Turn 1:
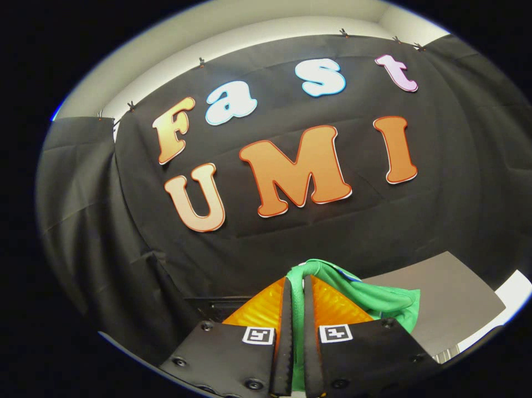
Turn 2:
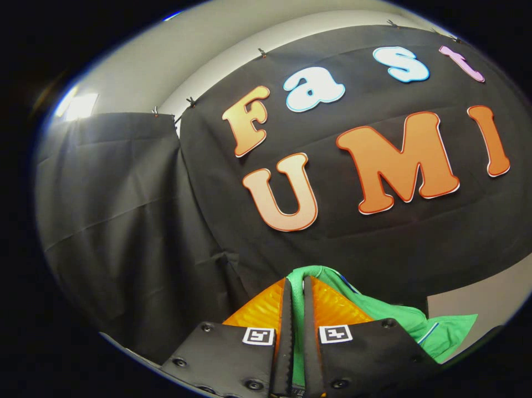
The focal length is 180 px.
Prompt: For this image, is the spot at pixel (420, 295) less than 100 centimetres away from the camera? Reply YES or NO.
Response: YES

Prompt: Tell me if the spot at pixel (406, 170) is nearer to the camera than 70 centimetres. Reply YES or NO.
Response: YES

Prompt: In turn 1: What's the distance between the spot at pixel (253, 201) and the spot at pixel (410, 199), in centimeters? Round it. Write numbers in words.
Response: Sixty-six centimetres

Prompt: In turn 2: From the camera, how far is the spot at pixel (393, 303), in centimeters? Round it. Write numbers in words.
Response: Fifty centimetres

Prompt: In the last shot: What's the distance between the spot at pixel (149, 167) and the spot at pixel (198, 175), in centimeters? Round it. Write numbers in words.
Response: Twenty-nine centimetres

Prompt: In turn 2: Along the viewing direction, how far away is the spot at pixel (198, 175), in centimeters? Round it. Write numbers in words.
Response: Ninety centimetres

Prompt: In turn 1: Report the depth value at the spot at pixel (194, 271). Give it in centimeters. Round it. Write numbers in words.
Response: Ninety centimetres

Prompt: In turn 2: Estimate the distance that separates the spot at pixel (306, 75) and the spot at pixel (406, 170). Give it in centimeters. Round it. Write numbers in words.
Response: Fifty-eight centimetres

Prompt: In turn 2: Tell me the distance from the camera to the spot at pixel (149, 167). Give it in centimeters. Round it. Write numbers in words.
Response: Seventy-five centimetres

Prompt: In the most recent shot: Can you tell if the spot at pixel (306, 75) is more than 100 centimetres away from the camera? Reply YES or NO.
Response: NO

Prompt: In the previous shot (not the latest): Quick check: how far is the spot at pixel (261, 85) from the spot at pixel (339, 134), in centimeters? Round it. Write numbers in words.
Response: Forty-two centimetres

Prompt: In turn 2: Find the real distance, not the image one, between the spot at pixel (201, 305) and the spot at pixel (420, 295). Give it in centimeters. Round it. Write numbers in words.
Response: One hundred two centimetres

